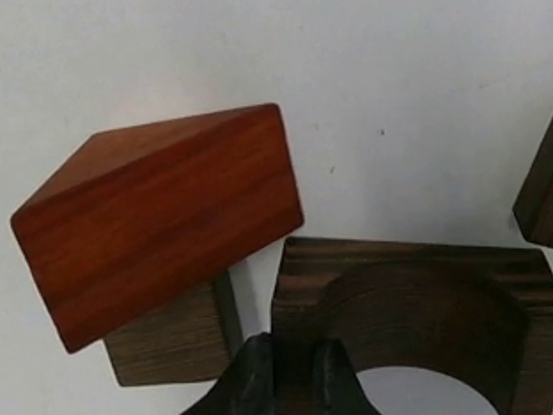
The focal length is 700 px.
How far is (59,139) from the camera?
0.158 meters

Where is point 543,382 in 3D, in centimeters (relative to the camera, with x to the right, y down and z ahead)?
(5.5, 3.6, 13.8)

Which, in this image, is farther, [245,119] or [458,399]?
[458,399]

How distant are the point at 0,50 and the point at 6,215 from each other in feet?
0.127

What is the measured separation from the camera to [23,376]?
7.45 inches

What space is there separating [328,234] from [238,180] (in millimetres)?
27

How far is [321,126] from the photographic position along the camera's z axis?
5.87 inches

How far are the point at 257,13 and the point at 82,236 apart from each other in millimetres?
55

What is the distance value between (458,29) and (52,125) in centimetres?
8.8

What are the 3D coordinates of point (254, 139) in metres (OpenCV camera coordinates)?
(-0.004, -0.014, 0.147)

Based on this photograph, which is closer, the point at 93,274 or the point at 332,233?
the point at 93,274

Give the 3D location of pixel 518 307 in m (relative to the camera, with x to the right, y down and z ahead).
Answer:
(0.049, 0.020, 0.138)

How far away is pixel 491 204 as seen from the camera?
152 millimetres

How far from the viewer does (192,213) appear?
5.55 inches

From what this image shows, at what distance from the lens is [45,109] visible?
155 millimetres

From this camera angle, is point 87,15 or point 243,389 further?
point 87,15

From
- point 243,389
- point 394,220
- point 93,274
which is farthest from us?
point 394,220

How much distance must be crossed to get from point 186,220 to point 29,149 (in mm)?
44

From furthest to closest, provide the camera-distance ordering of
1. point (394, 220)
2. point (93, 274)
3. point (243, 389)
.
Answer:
point (394, 220), point (93, 274), point (243, 389)

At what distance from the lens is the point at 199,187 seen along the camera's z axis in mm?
141

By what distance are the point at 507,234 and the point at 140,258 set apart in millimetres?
81

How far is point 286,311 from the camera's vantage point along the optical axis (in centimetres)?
13.8

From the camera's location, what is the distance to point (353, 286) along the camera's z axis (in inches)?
5.96
